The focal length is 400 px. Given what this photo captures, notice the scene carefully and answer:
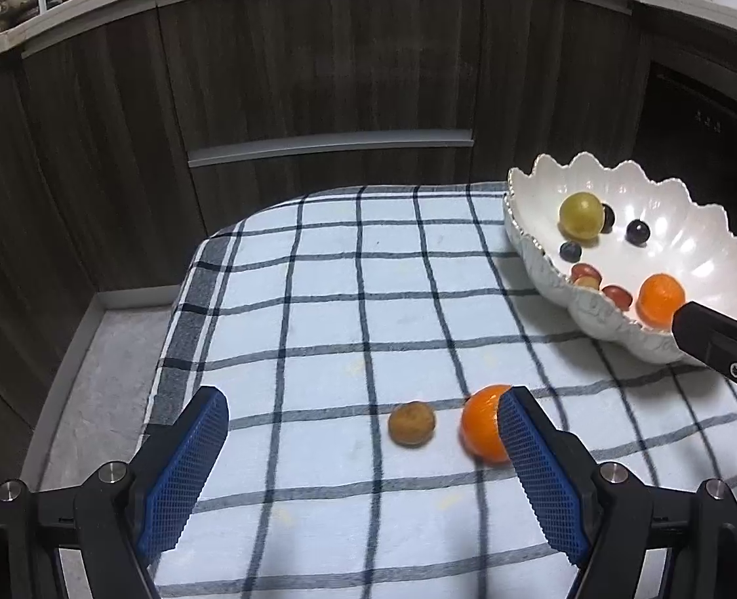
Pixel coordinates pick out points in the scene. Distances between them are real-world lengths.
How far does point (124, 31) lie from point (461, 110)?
680mm

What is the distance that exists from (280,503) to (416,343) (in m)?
0.148

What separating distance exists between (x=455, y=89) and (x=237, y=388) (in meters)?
0.684

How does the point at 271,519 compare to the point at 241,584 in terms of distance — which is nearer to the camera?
the point at 241,584

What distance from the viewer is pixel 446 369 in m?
0.274

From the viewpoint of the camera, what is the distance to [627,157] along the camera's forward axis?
2.524ft

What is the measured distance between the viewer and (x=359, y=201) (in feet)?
1.430

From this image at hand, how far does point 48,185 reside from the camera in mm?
695

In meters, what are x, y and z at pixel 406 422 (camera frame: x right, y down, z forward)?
(0.022, 0.071, 0.223)

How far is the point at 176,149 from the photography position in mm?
709

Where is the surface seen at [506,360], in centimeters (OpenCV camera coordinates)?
(10.0, 4.5, 27.8)

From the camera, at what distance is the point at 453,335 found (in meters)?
0.297

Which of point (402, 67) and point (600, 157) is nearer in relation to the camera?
point (402, 67)

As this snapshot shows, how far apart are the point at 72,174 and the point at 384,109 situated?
0.703 meters

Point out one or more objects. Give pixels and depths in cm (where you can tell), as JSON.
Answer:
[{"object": "checked cloth", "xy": [302, 297], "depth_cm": 32.5}, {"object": "small brown fruit", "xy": [412, 423], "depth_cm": 22.2}, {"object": "white scalloped bowl", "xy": [715, 258]}]

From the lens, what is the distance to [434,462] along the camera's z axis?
22.3 cm

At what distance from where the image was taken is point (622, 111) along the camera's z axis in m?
0.722

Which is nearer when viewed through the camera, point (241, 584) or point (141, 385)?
point (241, 584)
